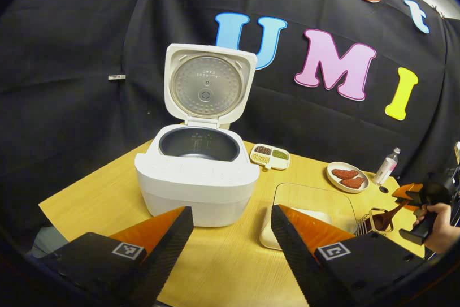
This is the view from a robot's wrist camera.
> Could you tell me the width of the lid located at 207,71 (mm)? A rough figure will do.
236 millimeters.
